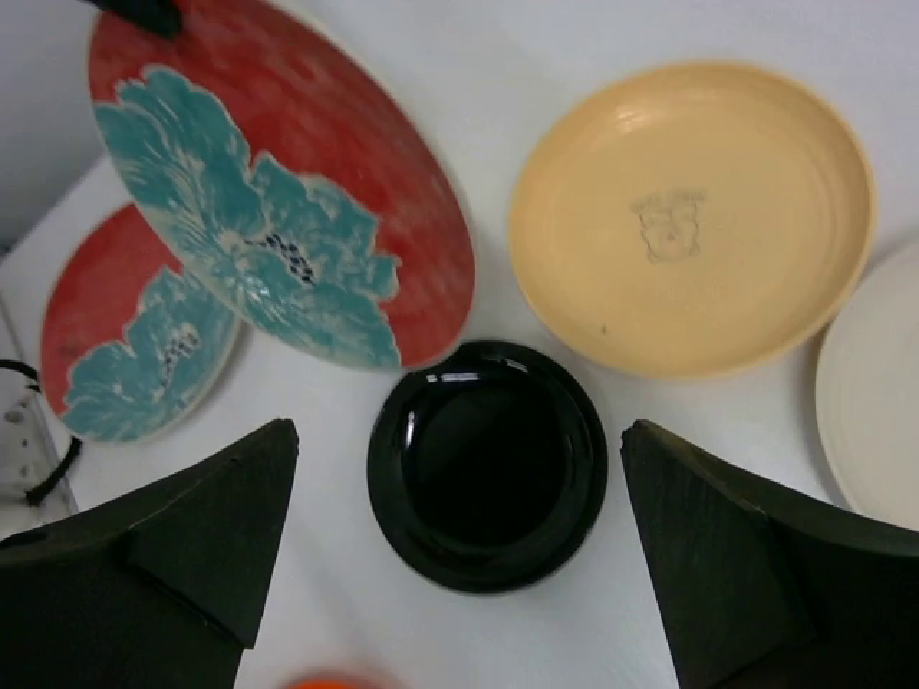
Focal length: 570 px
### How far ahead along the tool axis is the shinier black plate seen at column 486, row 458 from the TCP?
Approximately 9.6 cm

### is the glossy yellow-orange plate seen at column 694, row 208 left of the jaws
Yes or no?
No

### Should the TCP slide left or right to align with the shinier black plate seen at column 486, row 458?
Right

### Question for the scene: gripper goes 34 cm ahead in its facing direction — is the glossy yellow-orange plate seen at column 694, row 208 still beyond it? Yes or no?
No

